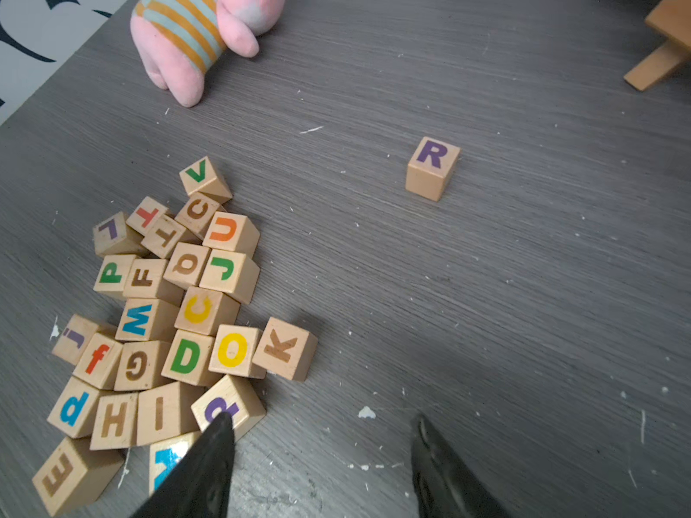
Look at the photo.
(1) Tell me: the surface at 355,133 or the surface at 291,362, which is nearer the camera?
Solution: The surface at 291,362
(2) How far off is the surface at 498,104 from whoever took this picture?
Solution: 26.2 cm
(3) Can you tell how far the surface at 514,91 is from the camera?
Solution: 26.4 cm
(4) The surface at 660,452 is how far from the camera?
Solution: 15.9 cm
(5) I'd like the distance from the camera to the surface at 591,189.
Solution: 21.9 cm
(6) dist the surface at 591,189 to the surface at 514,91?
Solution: 10.7 cm
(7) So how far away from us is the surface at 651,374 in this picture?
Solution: 17.2 cm
